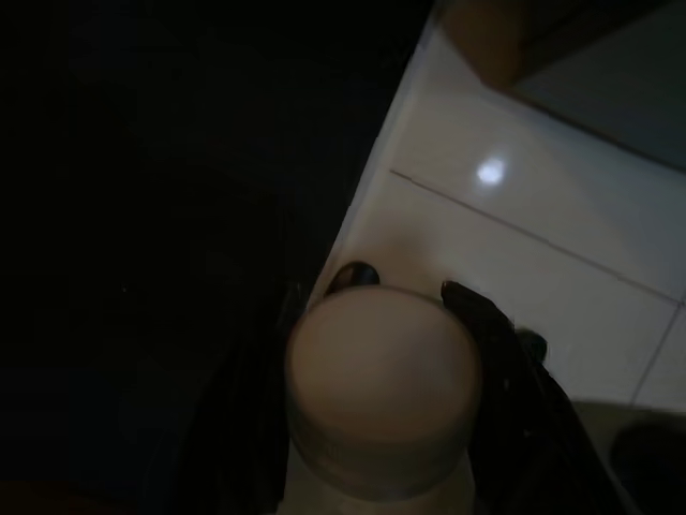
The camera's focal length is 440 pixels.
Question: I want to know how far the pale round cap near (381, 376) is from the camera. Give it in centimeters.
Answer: 7.4

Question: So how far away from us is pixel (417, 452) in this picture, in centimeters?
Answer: 6.8

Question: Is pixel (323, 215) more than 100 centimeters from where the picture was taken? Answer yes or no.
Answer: No.

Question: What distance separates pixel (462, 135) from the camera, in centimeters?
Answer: 65.4

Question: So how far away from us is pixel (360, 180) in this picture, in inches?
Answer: 26.0

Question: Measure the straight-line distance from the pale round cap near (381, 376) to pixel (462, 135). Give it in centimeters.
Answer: 63.7

